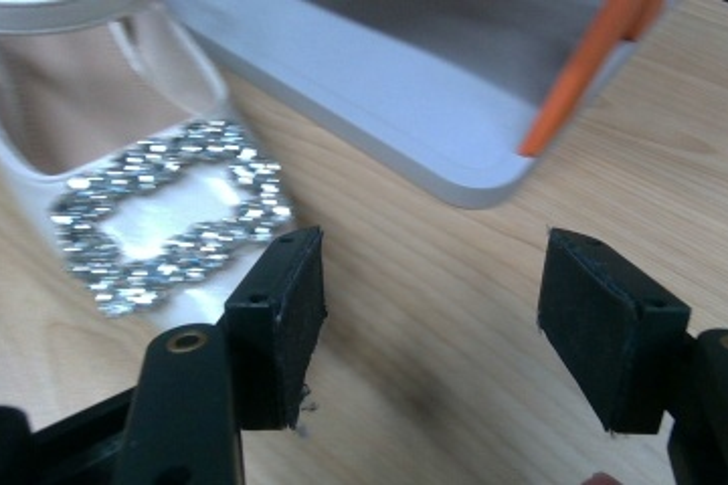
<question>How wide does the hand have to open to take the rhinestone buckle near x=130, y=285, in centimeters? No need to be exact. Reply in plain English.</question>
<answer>The rhinestone buckle near x=130, y=285 measures 6 centimeters across.</answer>
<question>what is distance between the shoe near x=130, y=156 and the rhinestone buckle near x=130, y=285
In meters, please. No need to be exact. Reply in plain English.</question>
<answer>A string stretched from the shoe near x=130, y=156 to the rhinestone buckle near x=130, y=285 would measure 0.04 meters.</answer>
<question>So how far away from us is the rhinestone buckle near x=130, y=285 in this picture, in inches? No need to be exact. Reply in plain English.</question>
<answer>The estimated depth of the rhinestone buckle near x=130, y=285 from the camera is 5 inches.</answer>
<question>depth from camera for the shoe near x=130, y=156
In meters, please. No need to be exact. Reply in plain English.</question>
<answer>From the viewpoint of this photo, the shoe near x=130, y=156 is 0.12 meters away.</answer>
